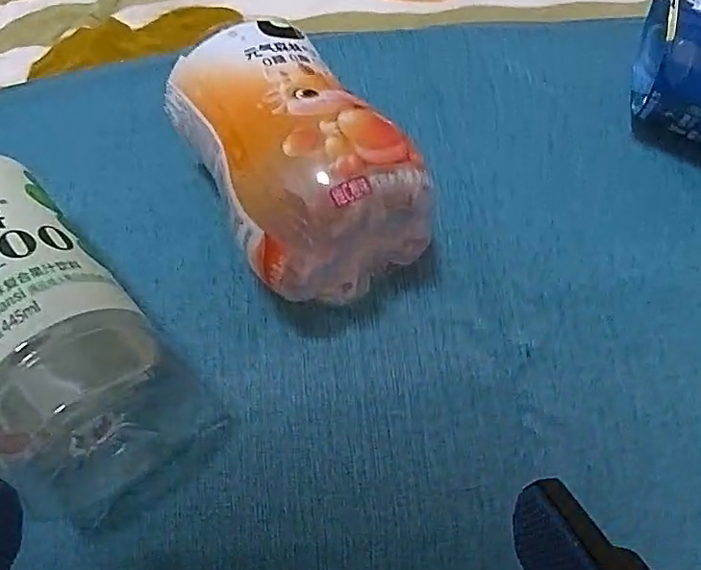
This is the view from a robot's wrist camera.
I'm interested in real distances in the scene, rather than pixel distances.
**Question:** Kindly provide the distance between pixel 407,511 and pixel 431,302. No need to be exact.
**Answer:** Around 7 cm, point to point.

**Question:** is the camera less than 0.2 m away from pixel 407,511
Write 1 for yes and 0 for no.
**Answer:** 1

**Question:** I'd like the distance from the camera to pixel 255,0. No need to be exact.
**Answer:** I'd say 56 cm.

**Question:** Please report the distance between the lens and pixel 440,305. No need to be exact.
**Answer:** 19 cm, roughly.

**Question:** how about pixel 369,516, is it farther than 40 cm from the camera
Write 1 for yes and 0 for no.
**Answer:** 0

